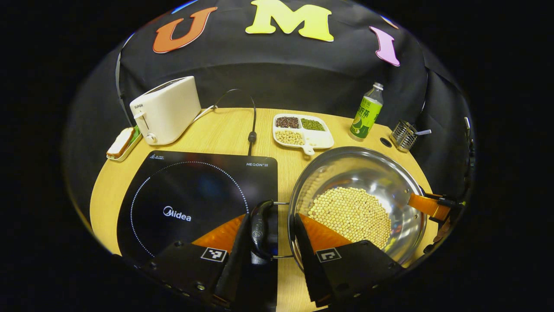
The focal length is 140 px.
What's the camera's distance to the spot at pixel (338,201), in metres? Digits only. 0.196
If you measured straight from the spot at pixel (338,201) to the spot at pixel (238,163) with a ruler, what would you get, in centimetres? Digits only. 17.1
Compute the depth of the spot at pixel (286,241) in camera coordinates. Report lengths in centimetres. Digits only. 15.2
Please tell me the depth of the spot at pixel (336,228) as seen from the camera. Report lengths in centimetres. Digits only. 16.0
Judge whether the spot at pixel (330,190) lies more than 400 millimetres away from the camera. no
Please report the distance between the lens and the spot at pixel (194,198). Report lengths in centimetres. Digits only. 14.8
